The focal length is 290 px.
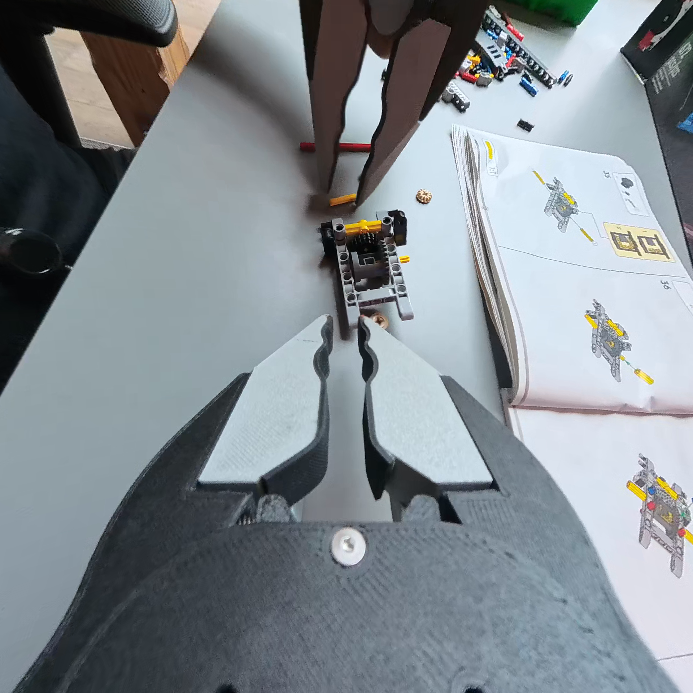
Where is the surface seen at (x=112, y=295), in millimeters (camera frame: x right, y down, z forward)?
(-137, -30, 171)

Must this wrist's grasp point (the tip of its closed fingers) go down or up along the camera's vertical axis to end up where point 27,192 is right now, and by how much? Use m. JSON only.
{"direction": "up", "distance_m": 0.088}

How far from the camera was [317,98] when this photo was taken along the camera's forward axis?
0.173 m

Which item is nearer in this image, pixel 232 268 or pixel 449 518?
pixel 449 518

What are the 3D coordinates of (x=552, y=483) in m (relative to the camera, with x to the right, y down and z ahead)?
(0.046, 0.030, 0.064)

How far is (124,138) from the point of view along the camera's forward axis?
1.041 metres

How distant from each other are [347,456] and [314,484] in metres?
0.093

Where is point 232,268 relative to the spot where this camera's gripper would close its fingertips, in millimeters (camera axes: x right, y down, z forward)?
(-74, -37, 37)

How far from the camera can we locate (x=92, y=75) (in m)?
1.112

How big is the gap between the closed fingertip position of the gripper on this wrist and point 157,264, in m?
0.127

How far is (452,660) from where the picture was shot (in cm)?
3.9

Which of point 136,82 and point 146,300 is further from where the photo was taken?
point 136,82

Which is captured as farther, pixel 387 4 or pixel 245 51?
pixel 245 51

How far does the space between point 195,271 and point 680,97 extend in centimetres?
54.0

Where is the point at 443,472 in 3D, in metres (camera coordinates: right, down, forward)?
(0.022, 0.029, 0.066)

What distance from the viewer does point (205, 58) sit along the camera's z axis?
253 mm

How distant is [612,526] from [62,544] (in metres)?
0.285

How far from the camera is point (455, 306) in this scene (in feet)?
0.686

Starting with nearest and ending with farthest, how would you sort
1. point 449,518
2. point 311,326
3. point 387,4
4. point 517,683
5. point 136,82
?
point 517,683, point 449,518, point 311,326, point 387,4, point 136,82

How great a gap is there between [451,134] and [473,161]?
0.156 ft

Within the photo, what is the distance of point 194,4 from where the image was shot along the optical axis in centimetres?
135.1

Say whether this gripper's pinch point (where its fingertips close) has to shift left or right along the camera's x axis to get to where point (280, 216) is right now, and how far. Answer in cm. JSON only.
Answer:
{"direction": "left", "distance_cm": 4.7}

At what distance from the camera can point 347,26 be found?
153 mm

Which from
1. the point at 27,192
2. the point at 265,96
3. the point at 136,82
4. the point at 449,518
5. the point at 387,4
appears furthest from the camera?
the point at 136,82

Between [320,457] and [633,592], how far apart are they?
0.213 m

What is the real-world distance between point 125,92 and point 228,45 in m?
0.828

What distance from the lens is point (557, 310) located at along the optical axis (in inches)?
8.27
